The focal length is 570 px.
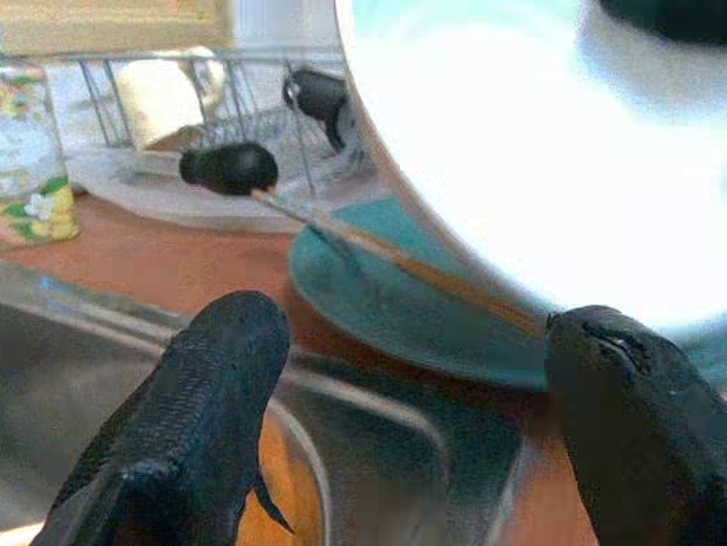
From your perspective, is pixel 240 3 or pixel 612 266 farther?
pixel 240 3

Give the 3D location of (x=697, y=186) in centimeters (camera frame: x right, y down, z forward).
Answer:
(12.3, -3.2, 20.6)

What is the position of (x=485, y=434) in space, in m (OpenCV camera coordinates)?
(0.046, 0.062, 0.211)

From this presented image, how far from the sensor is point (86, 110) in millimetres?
540

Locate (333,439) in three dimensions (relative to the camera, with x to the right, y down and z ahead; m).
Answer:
(-0.012, 0.064, 0.211)

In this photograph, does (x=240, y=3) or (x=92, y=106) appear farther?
(x=240, y=3)

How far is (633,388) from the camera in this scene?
0.232 feet

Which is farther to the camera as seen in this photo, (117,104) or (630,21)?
(117,104)

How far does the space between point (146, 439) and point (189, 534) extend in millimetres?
11

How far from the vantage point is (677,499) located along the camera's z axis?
61 millimetres

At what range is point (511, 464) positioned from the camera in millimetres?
198

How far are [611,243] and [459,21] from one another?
0.314 feet

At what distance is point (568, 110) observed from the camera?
212mm

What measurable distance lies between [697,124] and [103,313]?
0.299m

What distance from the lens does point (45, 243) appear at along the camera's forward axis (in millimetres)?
405

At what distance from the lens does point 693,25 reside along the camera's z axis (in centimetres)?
21.5

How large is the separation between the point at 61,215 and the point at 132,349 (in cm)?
18.7

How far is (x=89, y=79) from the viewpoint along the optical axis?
52.3 cm

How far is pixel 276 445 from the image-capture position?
0.737 ft

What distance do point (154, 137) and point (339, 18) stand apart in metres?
0.419

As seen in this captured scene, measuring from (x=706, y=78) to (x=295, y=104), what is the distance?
487 millimetres

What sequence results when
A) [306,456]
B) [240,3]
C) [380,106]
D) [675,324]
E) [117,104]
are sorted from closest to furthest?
[380,106]
[675,324]
[306,456]
[117,104]
[240,3]

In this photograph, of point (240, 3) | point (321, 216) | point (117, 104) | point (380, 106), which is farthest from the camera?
point (240, 3)
